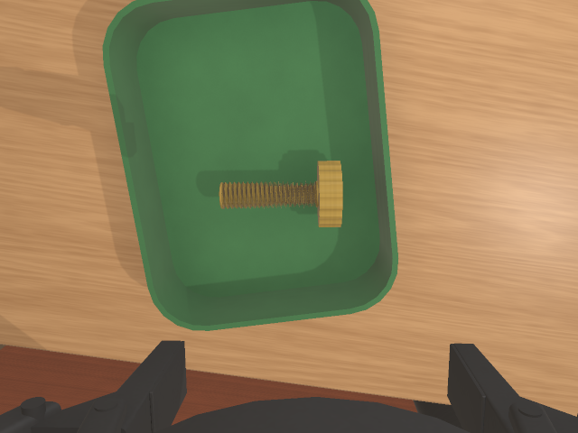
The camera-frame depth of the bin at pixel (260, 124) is three hundred seventy-four millimetres.
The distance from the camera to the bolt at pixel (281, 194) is three hundred fifty-four millimetres.
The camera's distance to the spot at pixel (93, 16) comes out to three hundred sixty-three millimetres.
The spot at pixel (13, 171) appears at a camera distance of three hundred eighty-eight millimetres.
